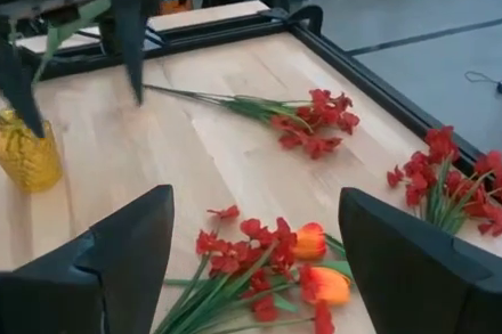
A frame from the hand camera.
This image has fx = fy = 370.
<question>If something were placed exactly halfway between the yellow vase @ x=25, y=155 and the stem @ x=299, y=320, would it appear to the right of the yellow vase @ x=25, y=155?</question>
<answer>yes</answer>
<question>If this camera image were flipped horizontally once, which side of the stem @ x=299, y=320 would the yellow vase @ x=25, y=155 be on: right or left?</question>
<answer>right</answer>
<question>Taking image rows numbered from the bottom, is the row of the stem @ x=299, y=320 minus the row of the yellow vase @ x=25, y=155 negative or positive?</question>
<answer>negative</answer>
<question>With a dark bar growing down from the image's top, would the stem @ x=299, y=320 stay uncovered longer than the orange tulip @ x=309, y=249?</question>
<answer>yes</answer>
